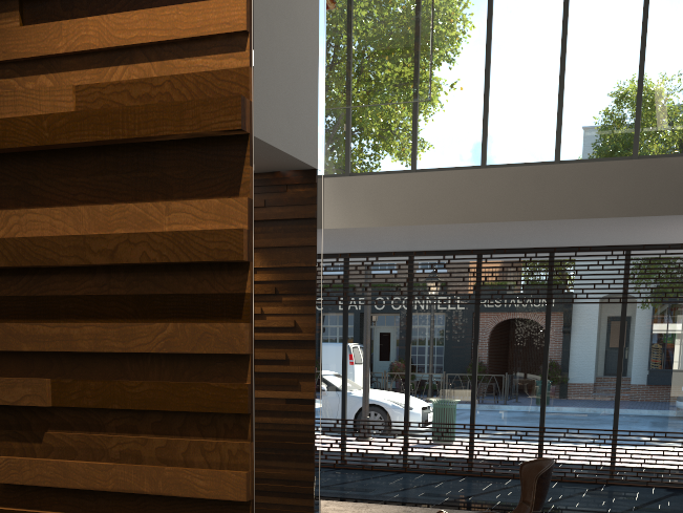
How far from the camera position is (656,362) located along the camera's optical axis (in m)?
10.8

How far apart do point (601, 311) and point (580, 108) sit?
2306 mm

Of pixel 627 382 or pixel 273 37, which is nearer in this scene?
pixel 273 37

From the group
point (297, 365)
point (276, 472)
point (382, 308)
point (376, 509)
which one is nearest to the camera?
point (276, 472)

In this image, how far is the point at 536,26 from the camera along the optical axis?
11703 mm

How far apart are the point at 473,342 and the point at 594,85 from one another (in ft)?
10.3

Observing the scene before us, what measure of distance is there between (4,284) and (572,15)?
10795 millimetres

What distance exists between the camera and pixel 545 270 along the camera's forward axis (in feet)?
37.0

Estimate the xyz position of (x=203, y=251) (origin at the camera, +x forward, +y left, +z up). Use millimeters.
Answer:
(1465, 215, 7)

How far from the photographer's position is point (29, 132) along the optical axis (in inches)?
62.4

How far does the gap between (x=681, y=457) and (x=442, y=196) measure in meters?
4.31

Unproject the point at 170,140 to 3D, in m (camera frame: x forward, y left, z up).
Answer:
(1.53, 0.27, 0.17)

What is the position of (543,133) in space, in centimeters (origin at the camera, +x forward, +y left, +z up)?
(1154, -237, 136)

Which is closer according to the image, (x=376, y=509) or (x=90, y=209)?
(x=90, y=209)

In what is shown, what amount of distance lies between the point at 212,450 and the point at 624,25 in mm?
10828

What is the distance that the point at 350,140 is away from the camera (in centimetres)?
1236

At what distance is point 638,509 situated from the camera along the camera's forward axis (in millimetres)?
9008

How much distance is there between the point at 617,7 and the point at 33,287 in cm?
1080

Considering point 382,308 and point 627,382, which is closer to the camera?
point 627,382

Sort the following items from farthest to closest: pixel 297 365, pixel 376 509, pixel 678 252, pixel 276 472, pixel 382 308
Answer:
1. pixel 382 308
2. pixel 678 252
3. pixel 376 509
4. pixel 297 365
5. pixel 276 472

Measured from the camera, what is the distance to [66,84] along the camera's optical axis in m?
1.60

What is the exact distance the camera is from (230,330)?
4.73 ft

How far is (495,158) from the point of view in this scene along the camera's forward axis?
38.4ft
